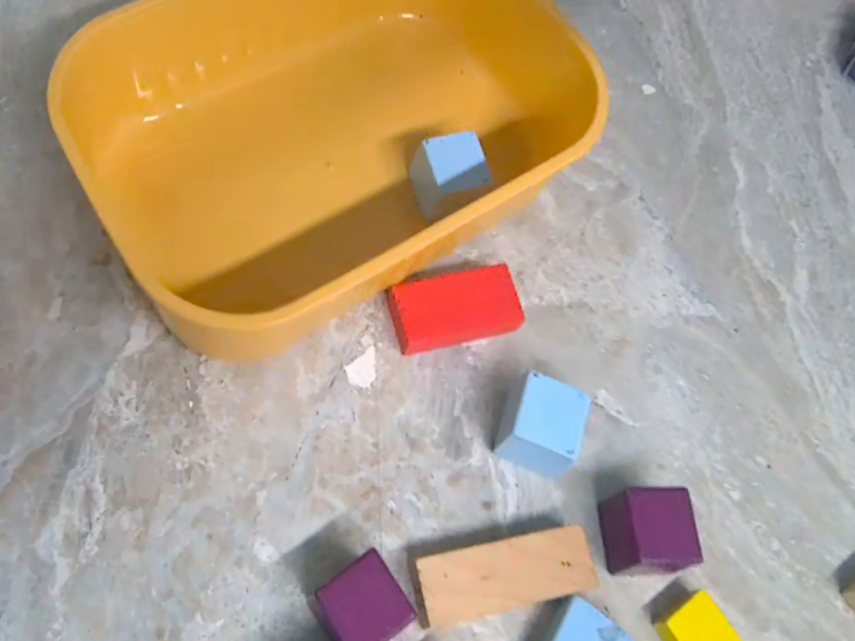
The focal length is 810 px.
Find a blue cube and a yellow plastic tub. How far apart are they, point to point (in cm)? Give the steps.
Blue cube: pixel (540, 440), depth ≈ 34.6 cm
Yellow plastic tub: pixel (243, 105), depth ≈ 43.3 cm
Difference across the image ≈ 20.4 cm
Depth difference = 43.3 - 34.6 = 8.7 cm
Straight-line distance = √(difference across the image² + depth difference²) = √(20.4² + 8.7²) = 22.2 cm
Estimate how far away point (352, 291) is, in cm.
33.7
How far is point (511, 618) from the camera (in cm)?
34.0
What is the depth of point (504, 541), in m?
0.339
